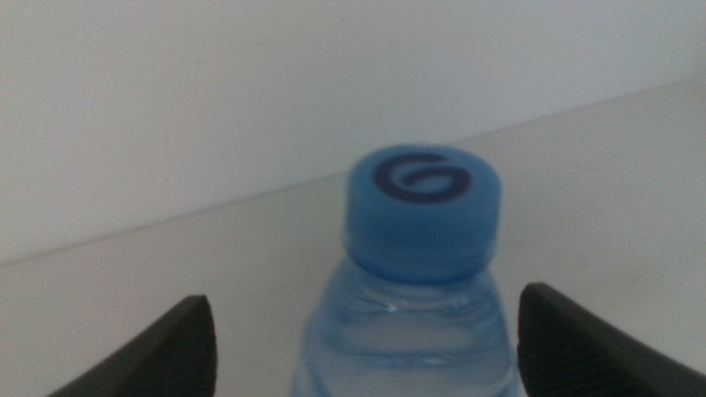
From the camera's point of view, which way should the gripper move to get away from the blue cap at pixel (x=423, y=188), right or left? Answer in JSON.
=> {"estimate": "left"}
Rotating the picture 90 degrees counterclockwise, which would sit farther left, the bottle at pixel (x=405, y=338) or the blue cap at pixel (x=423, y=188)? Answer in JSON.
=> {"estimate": "the blue cap"}
